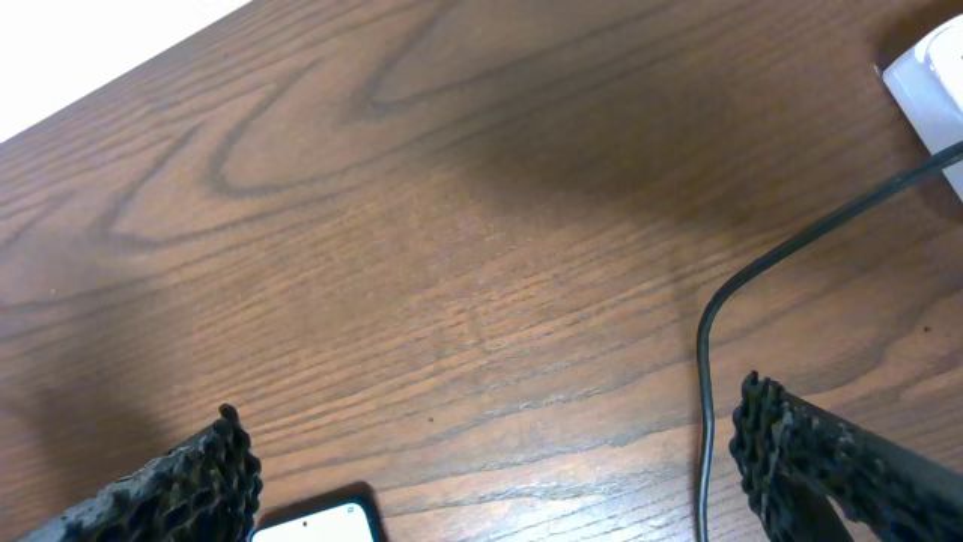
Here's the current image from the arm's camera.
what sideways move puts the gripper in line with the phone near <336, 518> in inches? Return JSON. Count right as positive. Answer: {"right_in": -2.9}
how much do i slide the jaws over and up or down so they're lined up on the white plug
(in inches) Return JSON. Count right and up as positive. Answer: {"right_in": 7.4, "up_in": 2.4}
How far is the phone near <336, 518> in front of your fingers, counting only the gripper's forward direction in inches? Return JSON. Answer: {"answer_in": 4.1}
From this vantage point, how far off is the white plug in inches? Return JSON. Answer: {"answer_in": 8.1}
